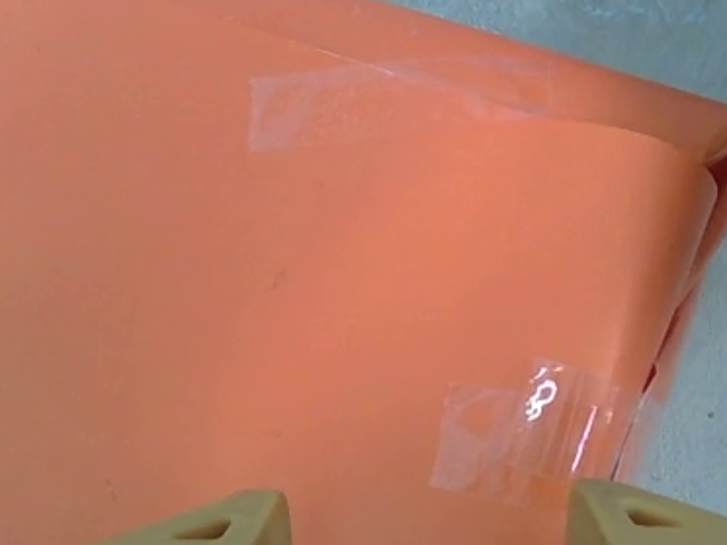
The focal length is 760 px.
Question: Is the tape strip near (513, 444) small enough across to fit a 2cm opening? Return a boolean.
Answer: False

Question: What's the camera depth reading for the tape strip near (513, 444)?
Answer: Depth: 12.9cm.

